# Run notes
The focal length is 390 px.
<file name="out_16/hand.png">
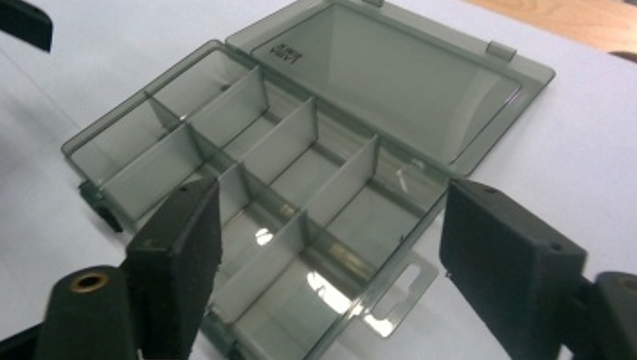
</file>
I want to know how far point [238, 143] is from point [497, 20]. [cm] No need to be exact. 24 centimeters
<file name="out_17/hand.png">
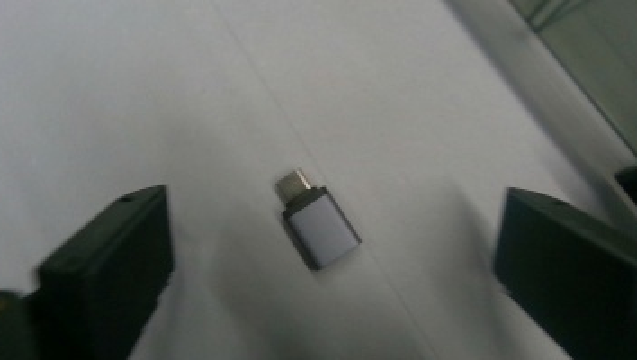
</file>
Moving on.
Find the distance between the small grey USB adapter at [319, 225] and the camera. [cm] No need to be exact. 11 centimeters
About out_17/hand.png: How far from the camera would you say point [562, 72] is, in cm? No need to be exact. 12 centimeters
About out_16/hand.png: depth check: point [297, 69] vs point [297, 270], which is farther point [297, 69]
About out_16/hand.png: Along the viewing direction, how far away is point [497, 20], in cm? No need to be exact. 33 centimeters
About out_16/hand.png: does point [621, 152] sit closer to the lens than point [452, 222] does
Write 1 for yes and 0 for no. 0
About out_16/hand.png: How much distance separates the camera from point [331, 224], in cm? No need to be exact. 24 centimeters
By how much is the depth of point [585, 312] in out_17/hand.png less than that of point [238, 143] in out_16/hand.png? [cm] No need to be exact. 21 centimeters
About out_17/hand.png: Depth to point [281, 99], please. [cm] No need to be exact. 12 centimeters
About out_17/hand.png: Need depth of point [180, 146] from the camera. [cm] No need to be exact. 12 centimeters
